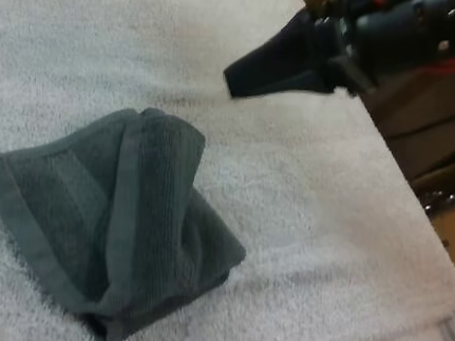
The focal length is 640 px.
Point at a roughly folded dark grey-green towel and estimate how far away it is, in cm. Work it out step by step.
Pixel: (118, 219)
Edges: (82, 128), (151, 322)
Span in the image = √((151 - 82)² + (322 - 128)²) = 206 px
Real span ≈ 12.1 cm
Distance from the camera = focal length · real span / span in the image = 640 · 12.1 / 206 = 37.6 cm
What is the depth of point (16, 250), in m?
0.331
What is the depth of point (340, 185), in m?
0.525
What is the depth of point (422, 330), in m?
0.497
